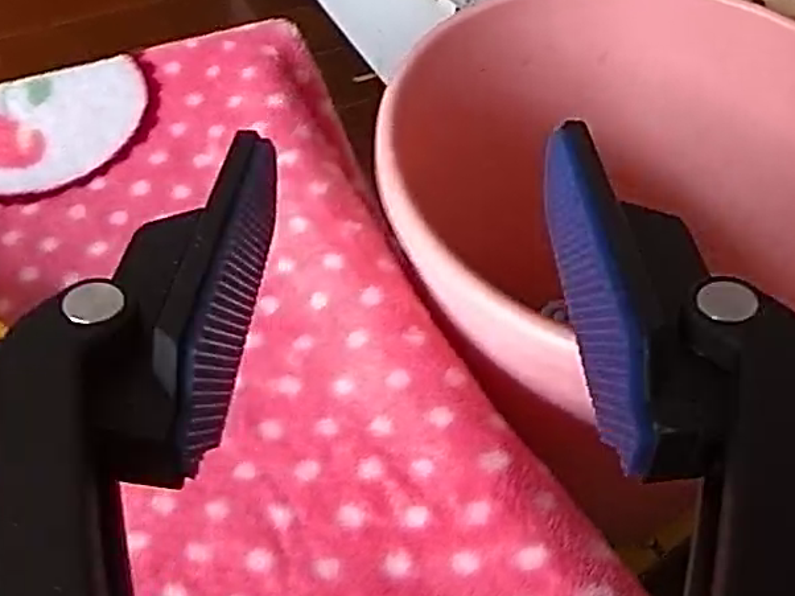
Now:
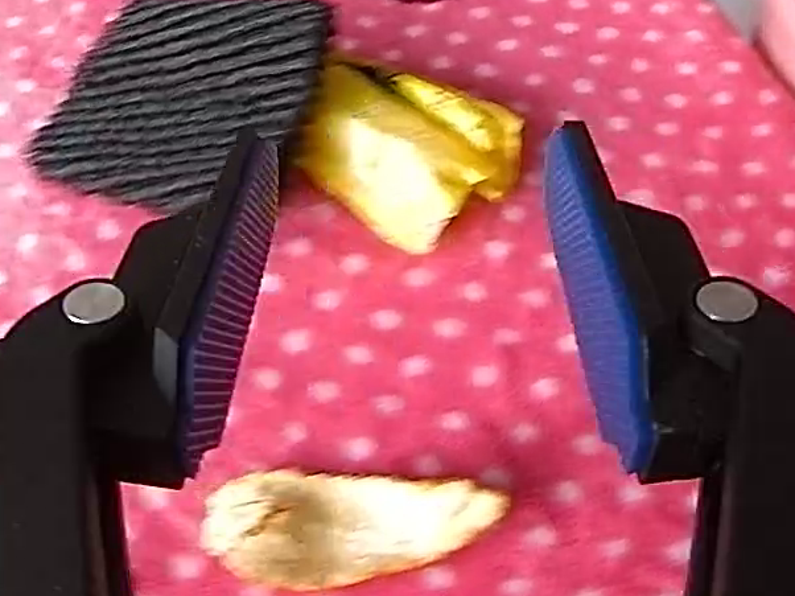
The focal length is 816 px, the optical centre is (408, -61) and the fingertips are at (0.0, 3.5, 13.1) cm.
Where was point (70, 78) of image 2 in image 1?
out of view
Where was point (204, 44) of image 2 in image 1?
out of view
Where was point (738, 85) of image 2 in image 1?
[339, 283]
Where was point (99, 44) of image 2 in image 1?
out of view
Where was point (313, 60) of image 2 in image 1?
out of view
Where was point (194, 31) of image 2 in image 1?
out of view
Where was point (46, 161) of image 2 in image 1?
out of view
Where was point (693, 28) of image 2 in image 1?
[298, 214]
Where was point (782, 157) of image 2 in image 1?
[377, 373]
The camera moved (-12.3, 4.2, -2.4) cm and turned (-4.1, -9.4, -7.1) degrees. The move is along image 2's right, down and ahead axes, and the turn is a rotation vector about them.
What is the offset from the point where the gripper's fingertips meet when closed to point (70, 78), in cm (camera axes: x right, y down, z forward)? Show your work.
Same point in image 1: out of view, so can't triangulate
Estimated depth ≈ 27.4 cm
Right of the camera ≈ -12.2 cm
Down from the camera ≈ 5.0 cm
Offset = (right, down, depth) − fingertips = (-12.2, 5.0, 27.4) − (0.0, 3.5, 13.1) = (-12.2, 1.5, 14.3) cm
Between the fingers? no
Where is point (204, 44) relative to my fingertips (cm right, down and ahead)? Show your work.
Same point in image 1: out of view, so can't triangulate
Estimated depth ≈ 26.4 cm
Right of the camera ≈ -6.8 cm
Down from the camera ≈ 3.5 cm
Offset = (right, down, depth) − fingertips = (-6.8, 3.5, 26.4) − (0.0, 3.5, 13.1) = (-6.8, 0.0, 13.3) cm
Between the fingers? no
